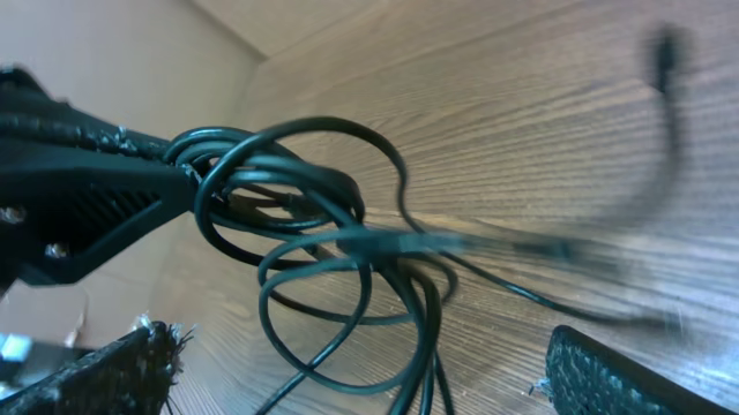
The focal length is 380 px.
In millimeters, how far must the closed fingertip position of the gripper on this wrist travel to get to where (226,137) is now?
78

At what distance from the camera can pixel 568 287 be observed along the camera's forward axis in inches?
9.68

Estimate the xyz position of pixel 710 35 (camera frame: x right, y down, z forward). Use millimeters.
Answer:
(228, -113, 247)

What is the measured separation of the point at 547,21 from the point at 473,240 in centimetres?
22.0

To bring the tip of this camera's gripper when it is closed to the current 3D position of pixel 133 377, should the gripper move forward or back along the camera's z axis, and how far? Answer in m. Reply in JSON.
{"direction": "back", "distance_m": 0.020}

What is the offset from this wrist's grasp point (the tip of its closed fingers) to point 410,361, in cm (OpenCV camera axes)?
(3.6, 9.1, 20.8)

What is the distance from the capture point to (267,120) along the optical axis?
0.758 meters

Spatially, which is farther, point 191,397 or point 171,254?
point 171,254

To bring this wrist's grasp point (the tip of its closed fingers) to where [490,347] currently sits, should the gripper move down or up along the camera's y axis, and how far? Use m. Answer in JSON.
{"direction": "down", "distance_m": 0.066}

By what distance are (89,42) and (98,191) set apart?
2.744 feet

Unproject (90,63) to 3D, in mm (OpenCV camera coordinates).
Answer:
(-559, -287, 753)

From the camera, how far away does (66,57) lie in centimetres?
72.8

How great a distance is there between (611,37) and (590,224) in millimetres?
159

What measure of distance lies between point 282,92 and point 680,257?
704 millimetres

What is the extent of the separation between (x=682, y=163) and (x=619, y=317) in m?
0.103

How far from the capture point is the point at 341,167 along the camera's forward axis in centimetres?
49.7

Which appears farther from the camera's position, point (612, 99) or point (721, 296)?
point (612, 99)

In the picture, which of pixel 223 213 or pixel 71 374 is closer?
pixel 71 374

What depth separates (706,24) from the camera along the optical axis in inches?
9.88

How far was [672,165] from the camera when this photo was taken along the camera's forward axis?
0.232 meters

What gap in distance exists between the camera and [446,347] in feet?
0.951

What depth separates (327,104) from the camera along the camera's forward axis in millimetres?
601

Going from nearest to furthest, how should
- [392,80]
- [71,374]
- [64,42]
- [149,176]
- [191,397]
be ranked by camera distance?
[71,374], [149,176], [392,80], [191,397], [64,42]

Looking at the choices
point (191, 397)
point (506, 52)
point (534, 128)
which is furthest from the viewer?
point (191, 397)

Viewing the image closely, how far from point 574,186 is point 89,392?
0.289 metres

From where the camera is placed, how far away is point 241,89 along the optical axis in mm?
952

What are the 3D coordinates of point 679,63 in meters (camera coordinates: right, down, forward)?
(0.213, -0.096, 0.252)
